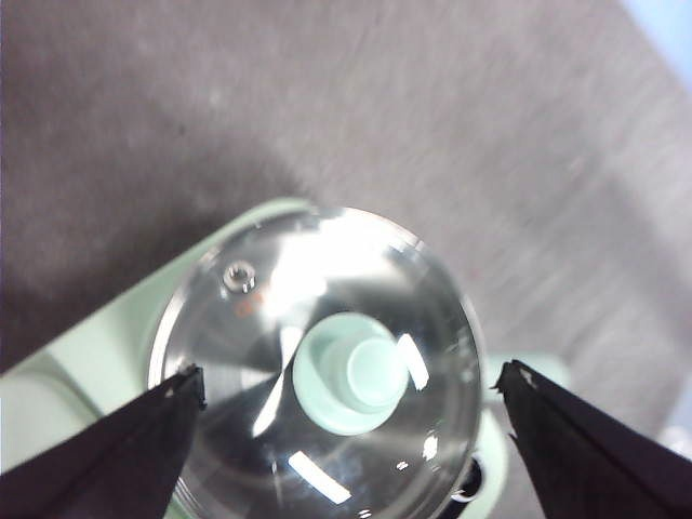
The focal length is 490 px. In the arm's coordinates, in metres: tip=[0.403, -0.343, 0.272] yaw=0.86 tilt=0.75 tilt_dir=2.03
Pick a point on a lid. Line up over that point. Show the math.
Lid: pixel (271, 314)
Spot straight below the gripper: (283, 396)
Error right in the image ≈ -0.007 m
Error up in the image ≈ 0.033 m
Image right, in the arm's axes = (cos(yaw), sin(yaw)) = (cos(0.86), sin(0.86)) = (0.652, 0.758)
Image up, in the arm's axes = (-sin(yaw), cos(yaw)) = (-0.758, 0.652)
Move = error right * image right + error up * image up = -0.007 * (0.652, 0.758) + 0.033 * (-0.758, 0.652) = (-0.030, 0.016) m
Goal = tip + move = (0.403, -0.343) + (-0.030, 0.016) = (0.373, -0.327) m
Distance to move = sqrt((-0.030)^2 + 0.016^2) = 0.034 m
Already lined up (within 0.02 m)? 0.034 >= 0.02, so no
